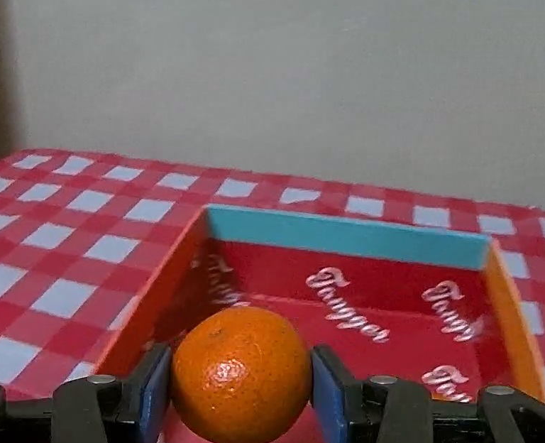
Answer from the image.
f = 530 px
Q: The spot at pixel column 275, row 43 closer than 100 centimetres to the lens?
A: Yes
Q: Camera distance of the spot at pixel column 228, row 110 in cm?
A: 53.2
Q: Does the camera see the spot at pixel column 320, row 52 from a shorter distance than the spot at pixel column 448, row 297?
A: No
Q: Is the spot at pixel column 390, row 101 located more distant from the camera compared to the spot at pixel column 533, row 347?
A: Yes
Q: From this vantage point, how far off is the spot at pixel column 331, row 106 in cm?
A: 50.6
